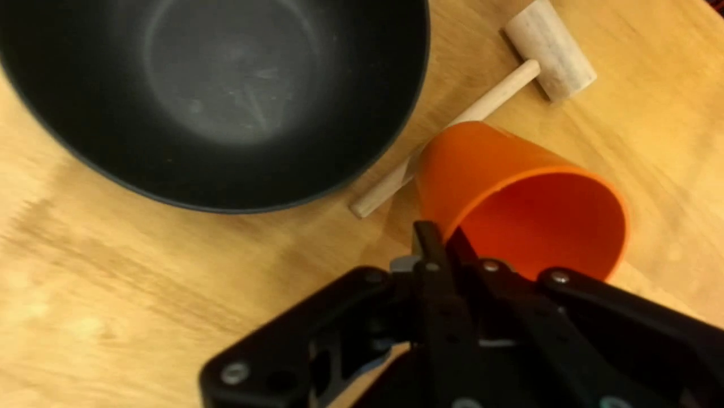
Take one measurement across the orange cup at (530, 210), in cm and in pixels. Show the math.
Real size ≈ 10.5 cm
Opposite edges: (419, 159), (623, 253)
Size in the image = sqrt((623 - 419)^2 + (253 - 159)^2) = 225 px
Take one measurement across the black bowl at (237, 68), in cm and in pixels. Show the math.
Real size ≈ 15.7 cm
Opposite edges: (27, 107), (414, 107)
Size in the image = 414 - 27 = 387 px
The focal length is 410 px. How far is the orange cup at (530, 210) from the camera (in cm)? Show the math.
Depth = focal length * real size / size in the image = 410 * 10.5 / 225 = 19.1 cm
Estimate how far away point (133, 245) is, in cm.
21.6
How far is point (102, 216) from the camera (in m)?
0.213
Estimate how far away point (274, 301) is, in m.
0.234
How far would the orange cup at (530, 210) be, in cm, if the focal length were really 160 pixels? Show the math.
Depth = focal length * real size / size in the image = 160 * 10.5 / 225 = 7.5 cm
